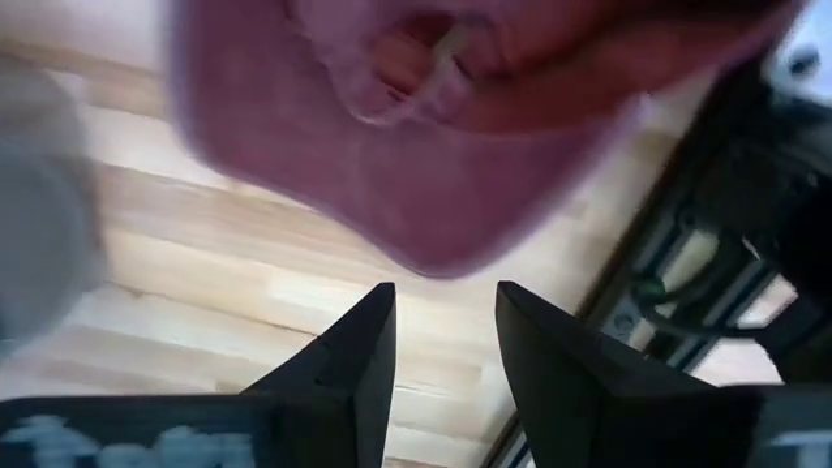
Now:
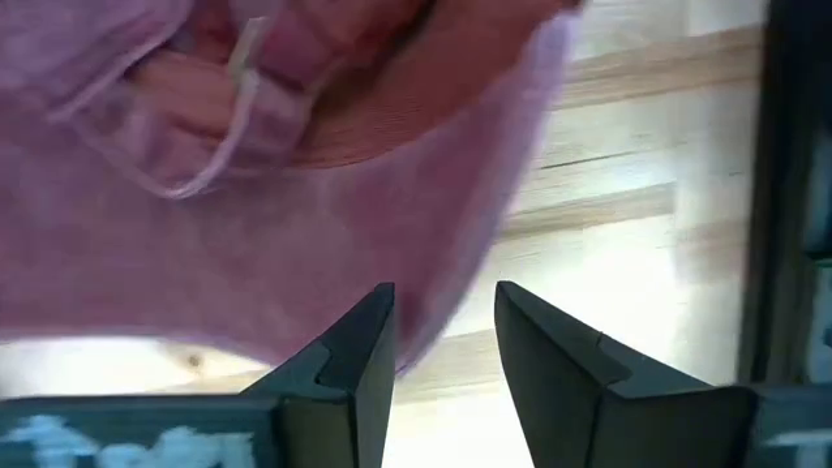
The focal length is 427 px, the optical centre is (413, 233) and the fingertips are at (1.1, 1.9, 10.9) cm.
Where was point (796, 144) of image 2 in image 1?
[658, 212]
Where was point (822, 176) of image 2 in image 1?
[657, 238]
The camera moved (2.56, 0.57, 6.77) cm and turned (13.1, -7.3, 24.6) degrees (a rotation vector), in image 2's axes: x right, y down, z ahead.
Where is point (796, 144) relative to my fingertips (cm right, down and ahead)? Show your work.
In image 1: (658, 212)
Lens distortion: small
With the camera's turn undone = (658, 212) rotated by (-13.1, 7.3, -24.6) degrees = (718, 189)
Parallax in x = 718 - 796 = -78 px
Pixels from centre = 718 - 413 = 305 px
Depth = (focal length * move right - pixels from centre * move ahead) / parallax = (427 * 2.56 - 305 * 6.77) / (-78) = (1093.12 - 2064.85) / (-78) = -971.73 / (-78) = 12.5 cm
Right of the camera ≈ 11.4 cm
Down from the camera ≈ -2.6 cm
Offset = (right, down, depth) - fingertips = (11.4, -2.6, 12.5) - (1.1, 1.9, 10.9) = (10.3, -4.5, 1.6) cm
Would closing now pinch that exact spot? no
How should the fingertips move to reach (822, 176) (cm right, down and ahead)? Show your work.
In image 1: (657, 238)
Lens distortion: small
With the camera's turn undone = (657, 238) rotated by (-13.1, 7.3, -24.6) degrees = (733, 214)
Parallax in x = 733 - 822 = -89 px
Pixels from centre = 733 - 413 = 320 px
Depth = (focal length * move right - pixels from centre * move ahead) / parallax = (427 * 2.56 - 320 * 6.77) / (-89) = (1093.12 - 2166.4) / (-89) = -1073.28 / (-89) = 12.1 cm
Right of the camera ≈ 11.8 cm
Down from the camera ≈ -1.6 cm
Offset = (right, down, depth) - fingertips = (11.8, -1.6, 12.1) - (1.1, 1.9, 10.9) = (10.7, -3.5, 1.2) cm
Would closing now pinch that exact spot? no
